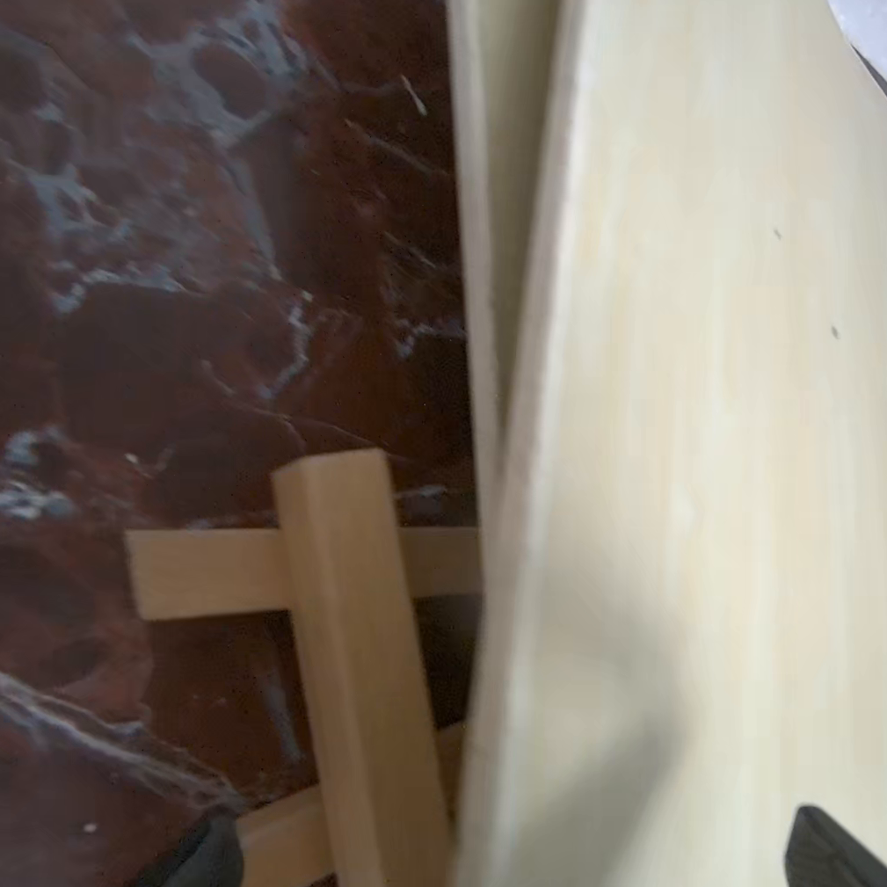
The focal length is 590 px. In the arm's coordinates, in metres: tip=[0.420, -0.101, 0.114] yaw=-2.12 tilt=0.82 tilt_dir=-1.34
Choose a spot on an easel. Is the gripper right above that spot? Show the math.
Easel: pixel (352, 710)
Going straight down, the gripper lands at: (379, 749)
Gap right in the picture ≈ -0.005 m
Gap up in the picture ≈ 0.009 m
Picture right, in the arm's axes = (cos(yaw), sin(yaw)) = (cos(-2.12), sin(-2.12)) = (-0.522, -0.853)
Picture up, in the arm's axes = (-sin(yaw), cos(yaw)) = (0.853, -0.522)
Move = gap right × picture right + gap up × picture up = -0.005 × (-0.522, -0.853) + 0.009 × (0.853, -0.522) = (0.010, 0.000) m
Target = tip + move = (0.420, -0.101) + (0.010, 0.000) = (0.430, -0.101) m
Distance to move = √(0.010² + 0.000²) = 0.010 m
Lined up (within 0.02 m)? 0.010 < 0.02, so yes
